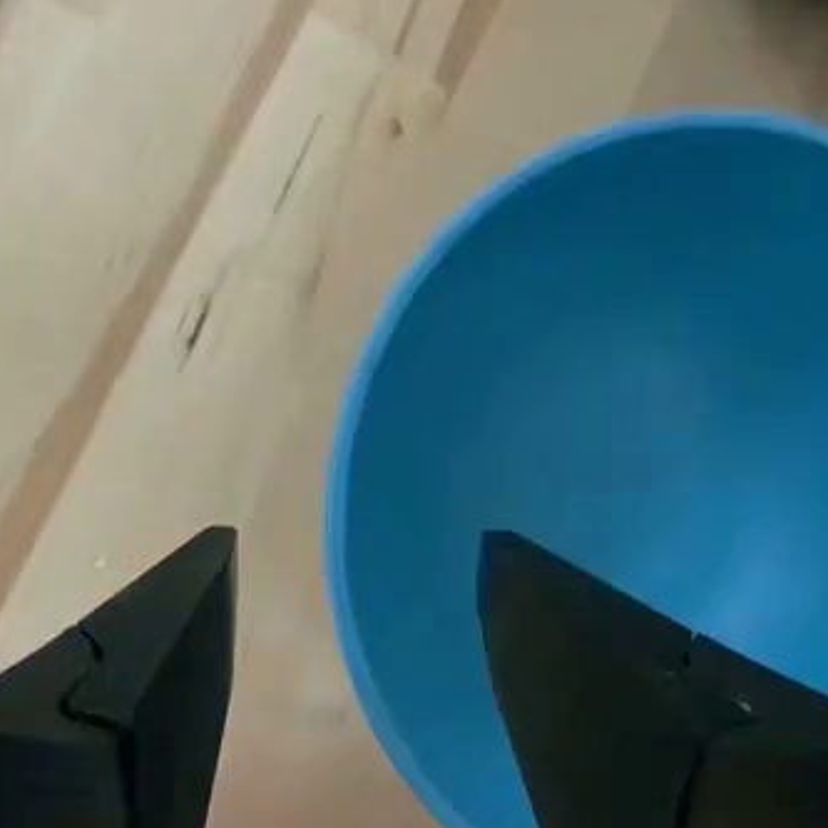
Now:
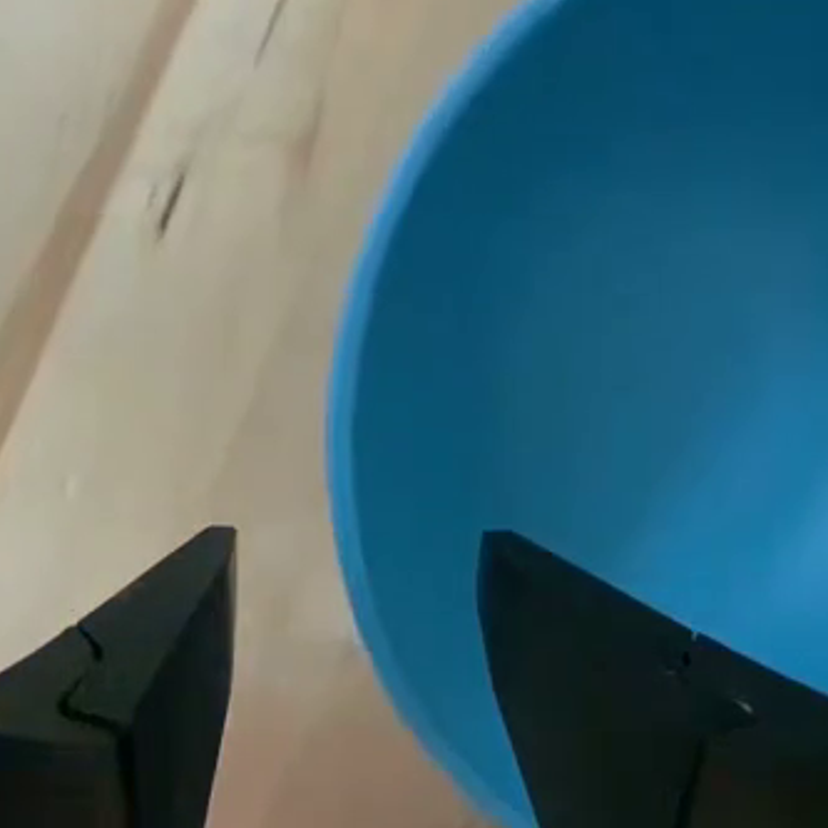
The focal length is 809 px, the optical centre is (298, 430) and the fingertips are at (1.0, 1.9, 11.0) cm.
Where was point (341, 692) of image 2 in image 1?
[336, 751]
